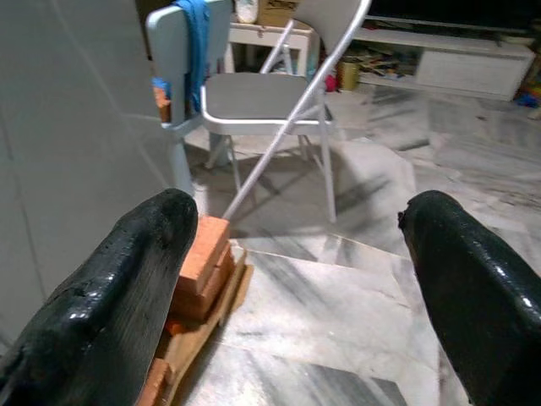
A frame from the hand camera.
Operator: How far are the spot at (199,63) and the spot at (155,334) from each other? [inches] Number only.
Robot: 41.2
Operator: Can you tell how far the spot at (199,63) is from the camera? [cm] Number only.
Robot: 101.5
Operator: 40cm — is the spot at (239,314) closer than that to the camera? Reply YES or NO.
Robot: NO
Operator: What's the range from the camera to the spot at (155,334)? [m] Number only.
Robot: 0.079
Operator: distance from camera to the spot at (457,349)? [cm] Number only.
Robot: 7.7
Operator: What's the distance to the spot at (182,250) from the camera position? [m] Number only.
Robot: 0.093
